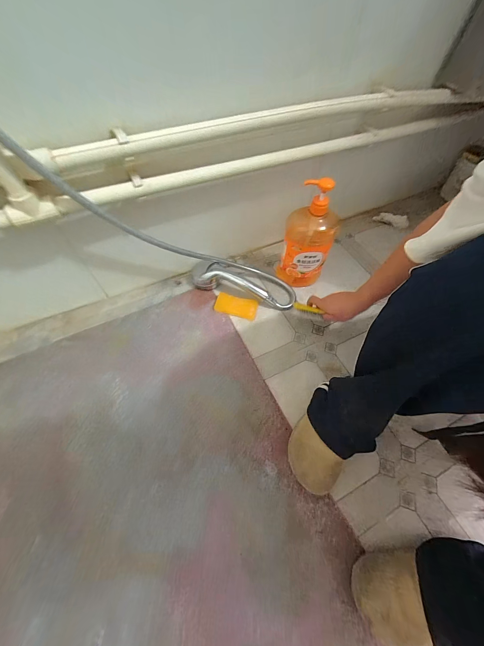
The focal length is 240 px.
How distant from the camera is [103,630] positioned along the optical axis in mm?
340

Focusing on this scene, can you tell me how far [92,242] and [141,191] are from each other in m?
0.169

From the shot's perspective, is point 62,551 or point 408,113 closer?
point 62,551

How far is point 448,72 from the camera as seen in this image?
52.8 cm

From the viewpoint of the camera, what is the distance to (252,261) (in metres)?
0.726

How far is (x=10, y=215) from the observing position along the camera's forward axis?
1.181 feet

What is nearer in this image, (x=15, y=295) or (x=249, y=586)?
(x=249, y=586)

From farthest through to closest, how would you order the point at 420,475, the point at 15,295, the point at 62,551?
1. the point at 15,295
2. the point at 420,475
3. the point at 62,551

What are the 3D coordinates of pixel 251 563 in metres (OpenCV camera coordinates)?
(0.014, 0.382, 0.384)

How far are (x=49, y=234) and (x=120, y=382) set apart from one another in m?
0.319

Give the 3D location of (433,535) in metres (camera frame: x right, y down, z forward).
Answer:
(0.318, 0.353, 0.402)

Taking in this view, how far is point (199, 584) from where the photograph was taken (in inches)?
14.42

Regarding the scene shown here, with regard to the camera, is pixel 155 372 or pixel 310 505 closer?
pixel 310 505

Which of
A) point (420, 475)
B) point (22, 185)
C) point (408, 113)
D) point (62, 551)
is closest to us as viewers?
point (22, 185)

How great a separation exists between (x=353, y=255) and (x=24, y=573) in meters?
0.973

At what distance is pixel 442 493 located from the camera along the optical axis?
1.427 feet

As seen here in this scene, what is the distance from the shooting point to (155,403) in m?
0.498

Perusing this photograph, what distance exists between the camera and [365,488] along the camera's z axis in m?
0.441

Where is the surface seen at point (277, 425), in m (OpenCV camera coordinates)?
(0.072, 0.207, 0.485)

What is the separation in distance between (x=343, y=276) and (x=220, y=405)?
1.613ft

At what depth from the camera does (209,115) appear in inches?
19.95

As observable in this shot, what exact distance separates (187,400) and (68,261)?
0.391 metres

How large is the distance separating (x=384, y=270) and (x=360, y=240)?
1.330 feet
